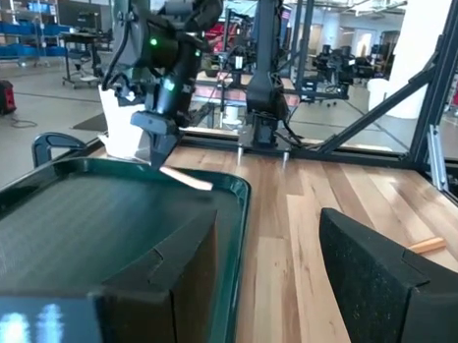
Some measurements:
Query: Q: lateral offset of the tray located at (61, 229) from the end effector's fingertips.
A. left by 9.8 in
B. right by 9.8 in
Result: A
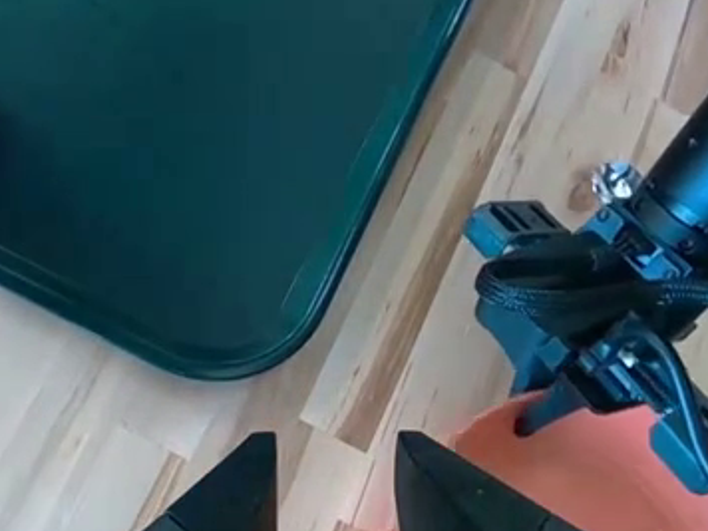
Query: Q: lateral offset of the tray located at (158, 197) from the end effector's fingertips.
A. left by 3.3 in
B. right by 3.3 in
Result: A
